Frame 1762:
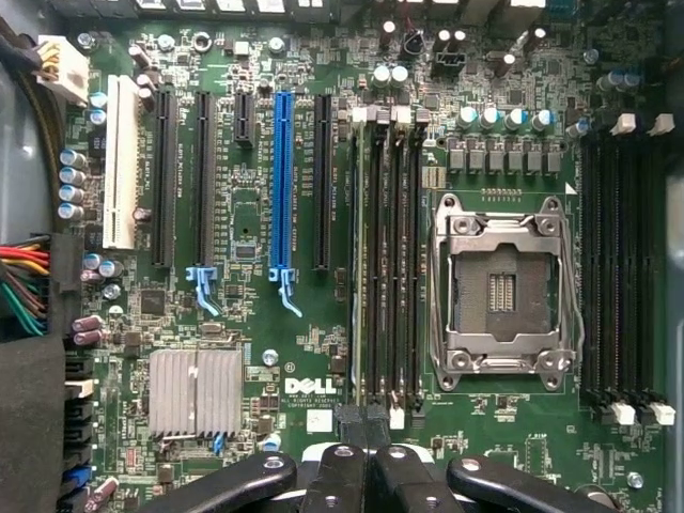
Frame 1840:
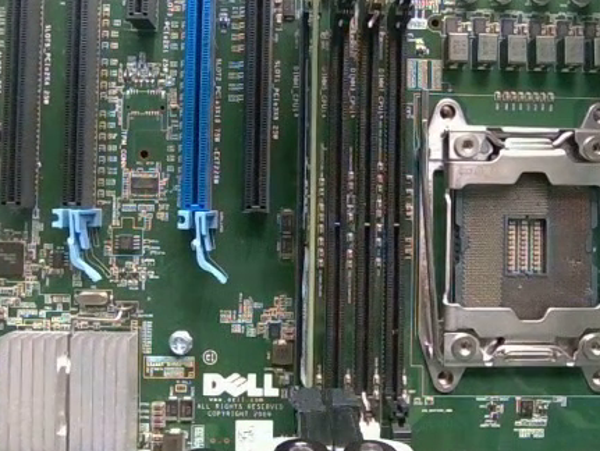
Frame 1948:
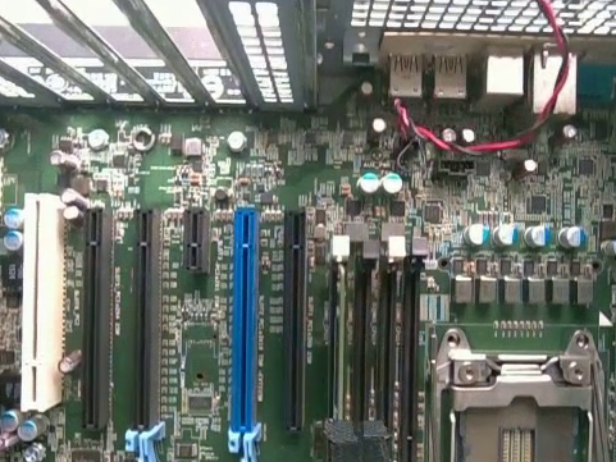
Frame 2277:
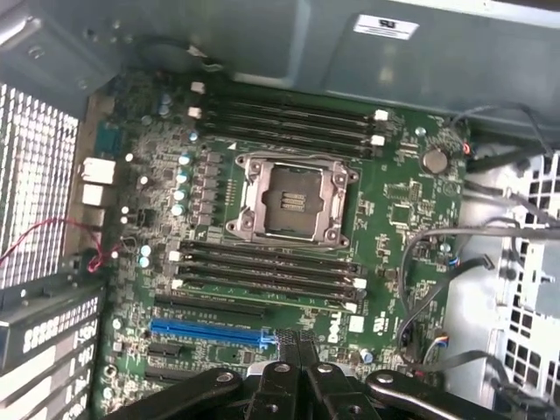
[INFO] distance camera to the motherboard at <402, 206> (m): 0.29
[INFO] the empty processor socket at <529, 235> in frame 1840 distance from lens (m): 0.20
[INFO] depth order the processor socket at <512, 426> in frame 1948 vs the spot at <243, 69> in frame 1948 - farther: processor socket at <512, 426> in frame 1948
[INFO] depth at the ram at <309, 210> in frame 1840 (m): 0.19
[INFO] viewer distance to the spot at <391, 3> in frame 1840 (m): 0.19
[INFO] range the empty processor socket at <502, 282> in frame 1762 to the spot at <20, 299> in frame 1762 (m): 0.23
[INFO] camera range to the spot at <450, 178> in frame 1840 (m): 0.19
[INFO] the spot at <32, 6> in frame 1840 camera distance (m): 0.18
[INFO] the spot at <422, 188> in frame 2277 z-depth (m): 0.29
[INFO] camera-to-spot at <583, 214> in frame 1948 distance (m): 0.21
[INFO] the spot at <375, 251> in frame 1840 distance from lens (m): 0.19
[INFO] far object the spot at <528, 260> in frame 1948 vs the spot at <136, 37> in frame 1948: spot at <528, 260> in frame 1948
